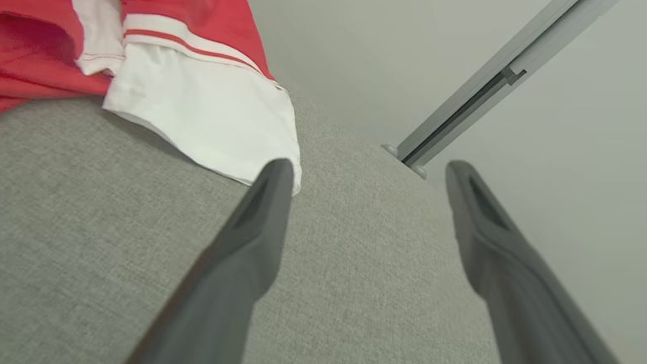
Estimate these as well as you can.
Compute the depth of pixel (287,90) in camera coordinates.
40.3cm
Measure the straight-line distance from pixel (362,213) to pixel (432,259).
7.7cm
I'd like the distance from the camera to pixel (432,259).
35.2cm
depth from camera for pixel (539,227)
82.5cm
